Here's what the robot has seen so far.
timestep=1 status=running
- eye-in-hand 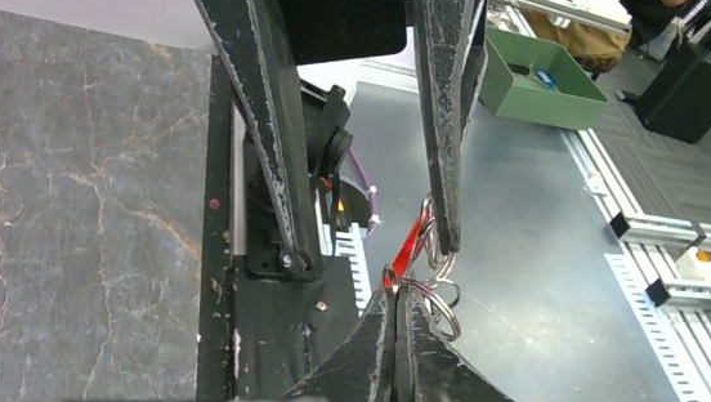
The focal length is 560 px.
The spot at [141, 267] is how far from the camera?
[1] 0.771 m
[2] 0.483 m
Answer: [2] 0.483 m
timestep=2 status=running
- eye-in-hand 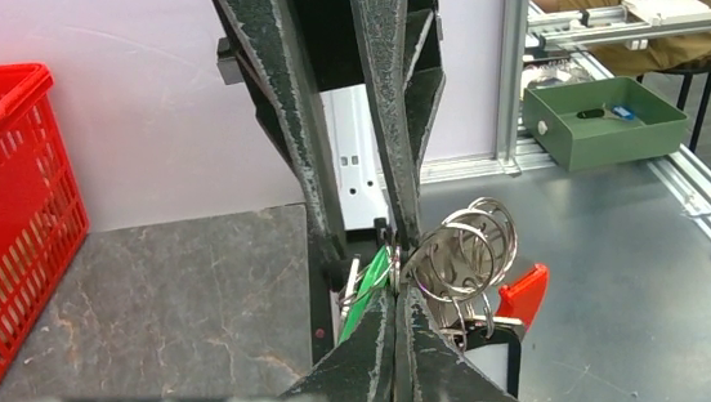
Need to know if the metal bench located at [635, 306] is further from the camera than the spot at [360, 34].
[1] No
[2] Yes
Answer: [2] Yes
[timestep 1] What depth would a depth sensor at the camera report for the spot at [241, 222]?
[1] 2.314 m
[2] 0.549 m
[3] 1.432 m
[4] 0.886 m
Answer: [2] 0.549 m
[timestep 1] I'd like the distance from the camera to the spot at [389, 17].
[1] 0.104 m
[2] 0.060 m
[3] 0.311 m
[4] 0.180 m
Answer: [4] 0.180 m
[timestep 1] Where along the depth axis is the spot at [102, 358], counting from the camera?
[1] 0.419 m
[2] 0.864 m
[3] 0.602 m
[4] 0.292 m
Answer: [1] 0.419 m
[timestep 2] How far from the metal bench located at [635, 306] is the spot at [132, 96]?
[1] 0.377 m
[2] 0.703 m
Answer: [2] 0.703 m
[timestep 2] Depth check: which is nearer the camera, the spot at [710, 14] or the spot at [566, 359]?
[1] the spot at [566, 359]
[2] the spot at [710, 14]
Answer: [1] the spot at [566, 359]
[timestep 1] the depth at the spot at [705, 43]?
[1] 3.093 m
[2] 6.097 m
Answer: [1] 3.093 m
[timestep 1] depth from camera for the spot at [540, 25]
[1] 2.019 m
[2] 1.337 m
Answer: [2] 1.337 m
